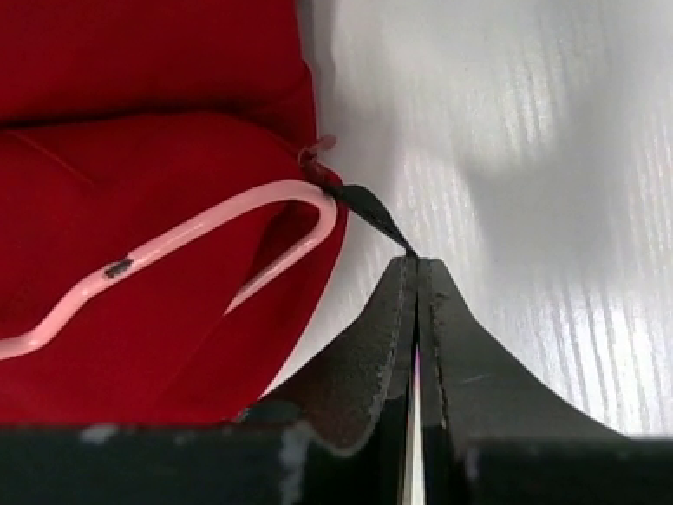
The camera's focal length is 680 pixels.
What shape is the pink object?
A bent rod with a rounded hook-like end
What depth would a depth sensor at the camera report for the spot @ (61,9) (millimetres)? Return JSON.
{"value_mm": 178}
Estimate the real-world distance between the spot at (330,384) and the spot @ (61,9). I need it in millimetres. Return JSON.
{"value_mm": 136}
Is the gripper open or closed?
The gripper is closed, with its tips pinching a thin black strap.
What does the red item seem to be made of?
Fabric
